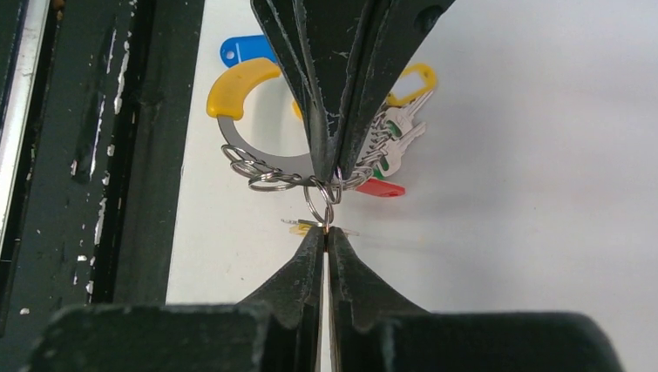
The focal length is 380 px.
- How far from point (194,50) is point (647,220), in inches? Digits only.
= 15.1
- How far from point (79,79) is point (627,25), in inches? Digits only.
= 17.4
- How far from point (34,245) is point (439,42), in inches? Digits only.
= 11.9
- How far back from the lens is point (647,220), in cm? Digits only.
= 31.0
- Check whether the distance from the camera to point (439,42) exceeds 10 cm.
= Yes.
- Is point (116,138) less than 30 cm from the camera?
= Yes.
